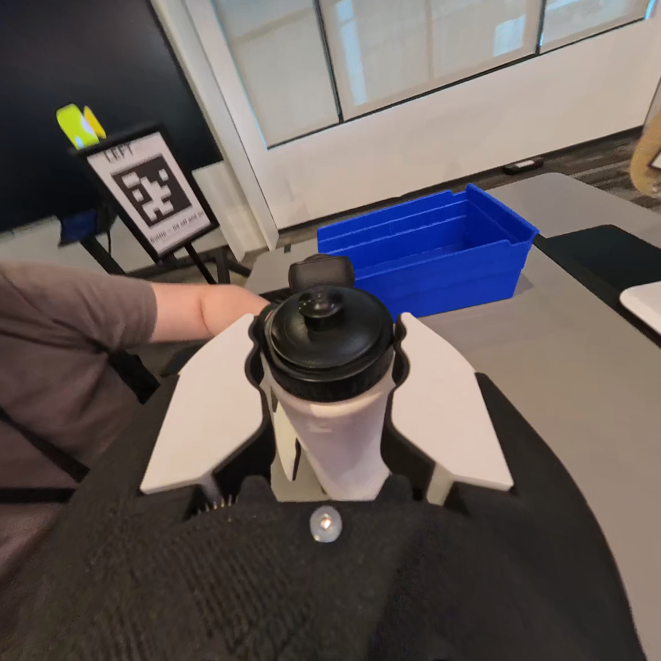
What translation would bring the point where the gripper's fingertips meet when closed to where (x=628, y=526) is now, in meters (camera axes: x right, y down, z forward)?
(0.221, 0.150, 0.059)

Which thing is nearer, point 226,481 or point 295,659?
point 295,659

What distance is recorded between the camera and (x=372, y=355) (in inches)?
4.75

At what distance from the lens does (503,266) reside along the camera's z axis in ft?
1.168

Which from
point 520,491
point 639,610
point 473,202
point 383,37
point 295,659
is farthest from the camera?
point 383,37

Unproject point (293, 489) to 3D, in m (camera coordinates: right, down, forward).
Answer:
(-0.039, 0.167, 0.290)

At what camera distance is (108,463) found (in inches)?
2.53

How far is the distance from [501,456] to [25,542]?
458 millimetres

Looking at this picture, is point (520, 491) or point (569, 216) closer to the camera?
point (520, 491)

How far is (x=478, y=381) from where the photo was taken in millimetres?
88

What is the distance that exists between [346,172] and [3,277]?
2.760m

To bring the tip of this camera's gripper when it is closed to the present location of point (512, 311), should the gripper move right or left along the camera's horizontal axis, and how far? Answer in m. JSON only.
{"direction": "right", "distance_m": 0.253}

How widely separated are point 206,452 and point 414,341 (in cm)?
7.8

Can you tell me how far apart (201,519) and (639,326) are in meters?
0.460

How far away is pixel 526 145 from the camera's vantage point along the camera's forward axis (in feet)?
8.104

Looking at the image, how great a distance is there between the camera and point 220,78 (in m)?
2.190

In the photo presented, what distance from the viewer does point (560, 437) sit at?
257 millimetres

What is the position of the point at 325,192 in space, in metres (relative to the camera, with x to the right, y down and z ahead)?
(-0.046, -1.362, 2.733)

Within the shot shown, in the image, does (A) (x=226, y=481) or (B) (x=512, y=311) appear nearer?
(A) (x=226, y=481)

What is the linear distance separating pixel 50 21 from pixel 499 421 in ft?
5.817

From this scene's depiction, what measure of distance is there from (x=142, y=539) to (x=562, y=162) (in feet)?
11.368

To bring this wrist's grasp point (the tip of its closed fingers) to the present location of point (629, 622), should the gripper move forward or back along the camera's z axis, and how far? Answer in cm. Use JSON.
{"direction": "back", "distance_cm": 10.2}

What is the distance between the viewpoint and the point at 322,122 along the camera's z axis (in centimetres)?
241.6

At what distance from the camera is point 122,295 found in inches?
15.93

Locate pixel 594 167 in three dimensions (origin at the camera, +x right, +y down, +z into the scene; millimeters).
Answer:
(2079, -1287, 2184)

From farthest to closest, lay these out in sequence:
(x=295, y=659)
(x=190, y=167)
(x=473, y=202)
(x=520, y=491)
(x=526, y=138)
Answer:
(x=526, y=138) → (x=190, y=167) → (x=473, y=202) → (x=520, y=491) → (x=295, y=659)

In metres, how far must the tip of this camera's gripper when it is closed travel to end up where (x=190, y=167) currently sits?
1.495
